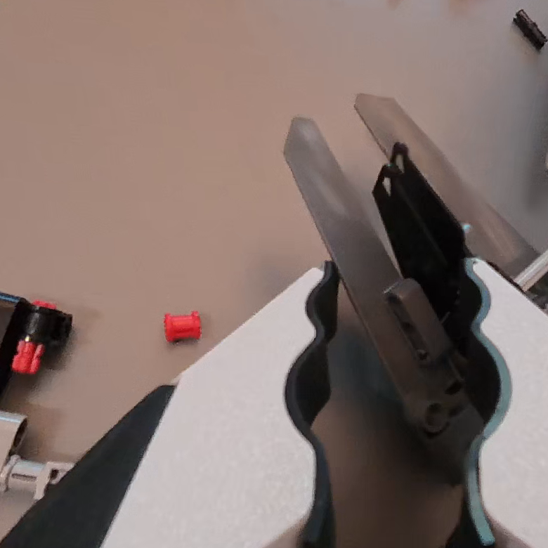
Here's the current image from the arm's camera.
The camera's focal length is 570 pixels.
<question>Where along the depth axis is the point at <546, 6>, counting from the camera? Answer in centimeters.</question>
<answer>23.0</answer>
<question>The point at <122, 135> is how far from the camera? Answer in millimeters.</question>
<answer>172</answer>
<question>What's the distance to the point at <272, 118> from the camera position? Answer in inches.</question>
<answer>7.2</answer>
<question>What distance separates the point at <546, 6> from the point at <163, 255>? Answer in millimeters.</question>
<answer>192</answer>
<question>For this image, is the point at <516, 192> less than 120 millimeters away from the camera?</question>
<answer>no</answer>
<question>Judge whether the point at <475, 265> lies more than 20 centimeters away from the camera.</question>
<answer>no</answer>
